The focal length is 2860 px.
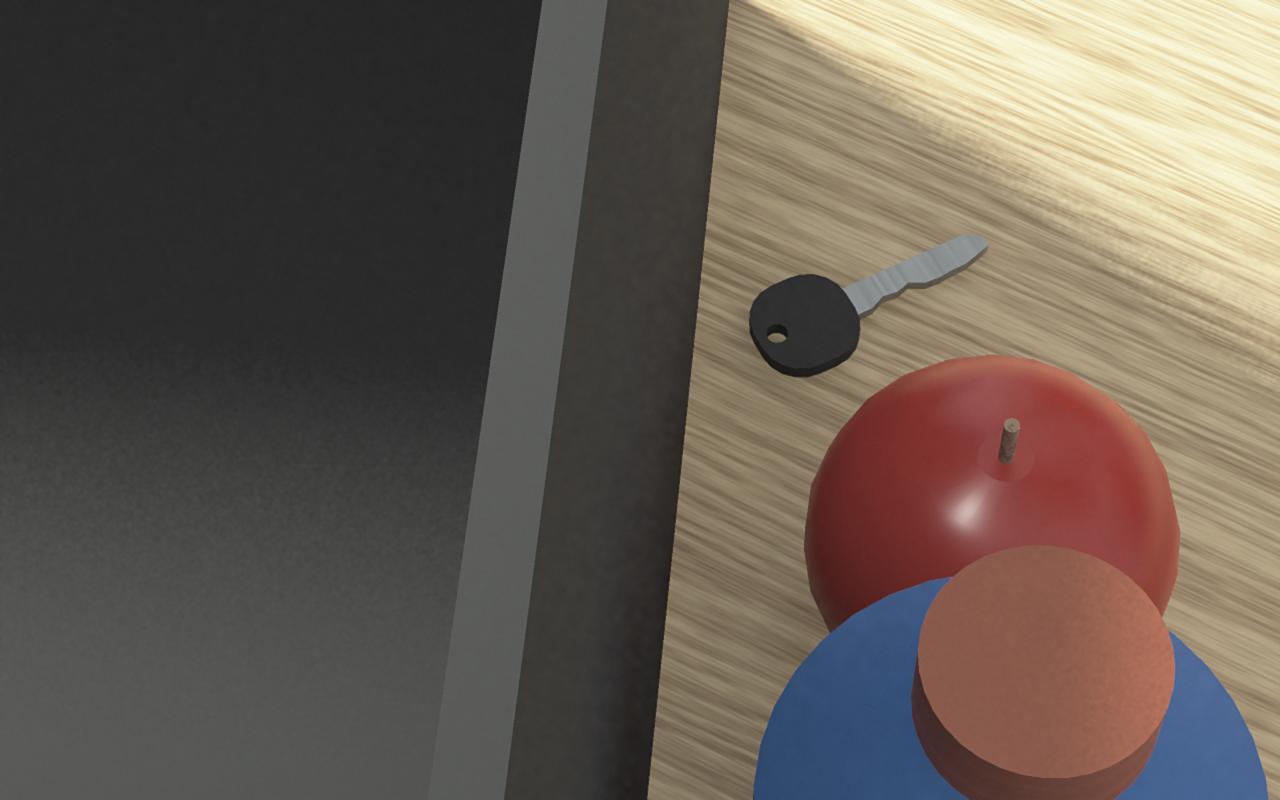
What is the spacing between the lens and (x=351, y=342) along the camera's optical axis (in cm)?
52.6

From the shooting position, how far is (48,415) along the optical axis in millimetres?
520

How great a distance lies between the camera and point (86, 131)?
0.551 meters

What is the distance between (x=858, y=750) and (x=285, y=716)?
0.517 ft

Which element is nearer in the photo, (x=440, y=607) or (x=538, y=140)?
(x=538, y=140)

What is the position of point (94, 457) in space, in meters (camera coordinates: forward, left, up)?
(0.515, 0.098, -0.010)

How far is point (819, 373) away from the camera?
20.63 inches

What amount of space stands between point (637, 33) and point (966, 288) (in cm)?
20.8

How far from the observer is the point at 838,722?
364 mm

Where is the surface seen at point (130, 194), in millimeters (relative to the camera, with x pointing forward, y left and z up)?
(544, 97, 39)

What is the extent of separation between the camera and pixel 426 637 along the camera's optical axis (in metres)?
0.496

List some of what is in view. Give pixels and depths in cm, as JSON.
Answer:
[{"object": "key", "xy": [838, 311], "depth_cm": 52.7}]

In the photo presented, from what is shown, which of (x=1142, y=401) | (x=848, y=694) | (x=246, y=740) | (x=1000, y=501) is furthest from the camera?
(x=1142, y=401)

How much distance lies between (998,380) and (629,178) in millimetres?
137

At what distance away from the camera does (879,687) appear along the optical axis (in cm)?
36.0

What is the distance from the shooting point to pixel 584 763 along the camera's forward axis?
337 millimetres

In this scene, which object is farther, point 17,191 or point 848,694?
point 17,191

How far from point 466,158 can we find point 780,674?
0.121 meters
